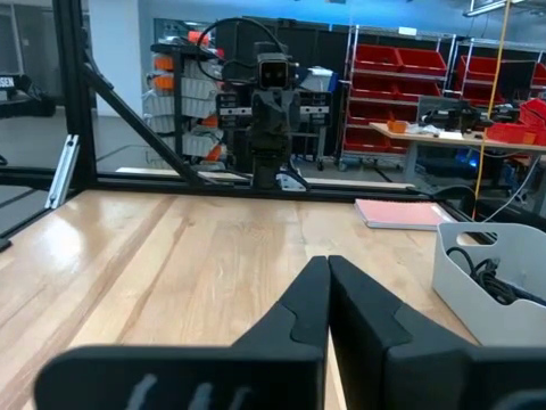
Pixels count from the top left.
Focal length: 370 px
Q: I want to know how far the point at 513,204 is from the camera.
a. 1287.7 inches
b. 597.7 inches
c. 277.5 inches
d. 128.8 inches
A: d
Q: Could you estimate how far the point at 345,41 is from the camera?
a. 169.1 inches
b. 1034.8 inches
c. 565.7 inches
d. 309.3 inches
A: a
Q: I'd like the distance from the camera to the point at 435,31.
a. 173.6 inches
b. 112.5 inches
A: a
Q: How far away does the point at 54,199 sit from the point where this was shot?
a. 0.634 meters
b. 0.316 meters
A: a
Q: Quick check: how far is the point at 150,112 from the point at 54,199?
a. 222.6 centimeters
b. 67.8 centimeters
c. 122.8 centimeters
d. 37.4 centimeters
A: a
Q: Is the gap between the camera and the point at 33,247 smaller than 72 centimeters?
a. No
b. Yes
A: b
